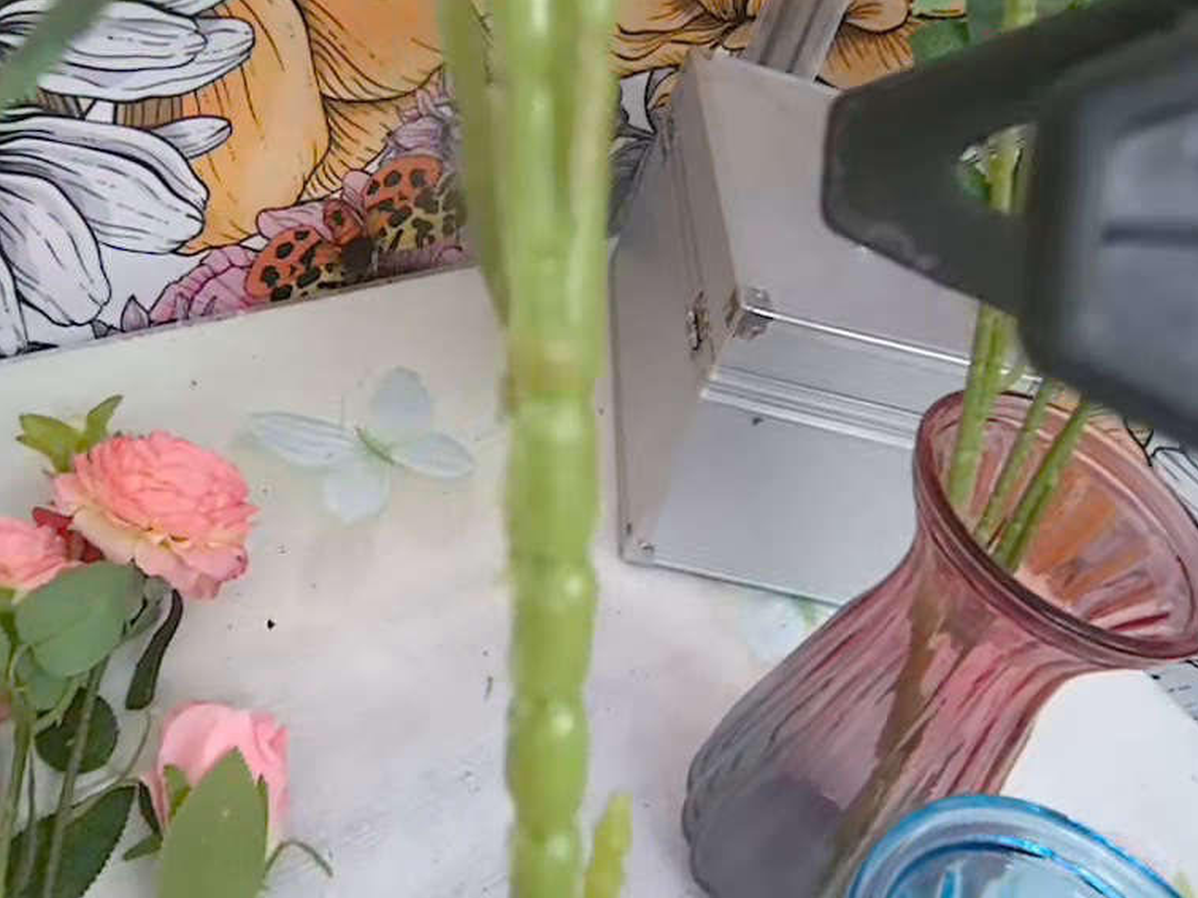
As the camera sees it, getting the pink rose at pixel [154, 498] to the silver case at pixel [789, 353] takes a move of 10.2 inches right, 2.2 inches up and 2.5 inches forward.
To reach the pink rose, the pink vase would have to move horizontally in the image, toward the left.
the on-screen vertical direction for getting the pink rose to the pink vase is down
